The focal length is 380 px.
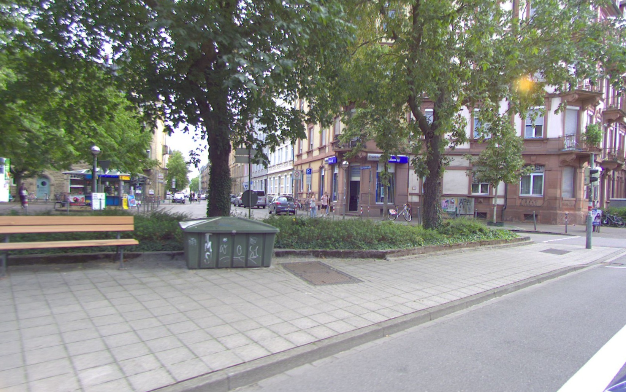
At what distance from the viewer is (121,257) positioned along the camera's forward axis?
270 inches

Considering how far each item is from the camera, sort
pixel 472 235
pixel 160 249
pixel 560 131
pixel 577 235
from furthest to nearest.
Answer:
pixel 560 131 > pixel 577 235 > pixel 472 235 > pixel 160 249

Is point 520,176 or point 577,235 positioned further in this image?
point 520,176

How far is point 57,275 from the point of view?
5656mm

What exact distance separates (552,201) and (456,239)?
1767cm

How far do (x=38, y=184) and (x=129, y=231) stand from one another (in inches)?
1961

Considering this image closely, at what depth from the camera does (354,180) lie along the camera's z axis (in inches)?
1262

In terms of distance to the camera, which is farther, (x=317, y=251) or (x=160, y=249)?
(x=317, y=251)

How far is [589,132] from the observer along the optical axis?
23987mm

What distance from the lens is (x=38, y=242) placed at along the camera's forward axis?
583 centimetres

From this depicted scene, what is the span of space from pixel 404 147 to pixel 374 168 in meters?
4.00

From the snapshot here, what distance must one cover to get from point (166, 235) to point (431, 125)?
8.90 metres

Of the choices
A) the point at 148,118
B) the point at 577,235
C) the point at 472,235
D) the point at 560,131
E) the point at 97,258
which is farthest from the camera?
the point at 560,131

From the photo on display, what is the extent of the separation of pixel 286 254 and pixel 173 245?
229 cm

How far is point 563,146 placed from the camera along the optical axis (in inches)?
956

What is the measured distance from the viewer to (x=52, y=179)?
46.8 metres

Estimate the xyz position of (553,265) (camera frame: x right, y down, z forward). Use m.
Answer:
(5.81, 1.60, 9.07)

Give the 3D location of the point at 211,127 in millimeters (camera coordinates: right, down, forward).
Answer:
(-2760, -1783, 10307)

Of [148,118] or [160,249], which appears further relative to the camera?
[148,118]

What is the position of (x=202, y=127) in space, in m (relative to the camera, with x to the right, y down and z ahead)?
(-3.15, -1.87, 10.79)

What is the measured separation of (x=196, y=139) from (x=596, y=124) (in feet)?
81.5

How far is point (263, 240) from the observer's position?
6996mm

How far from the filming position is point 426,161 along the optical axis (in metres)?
12.4
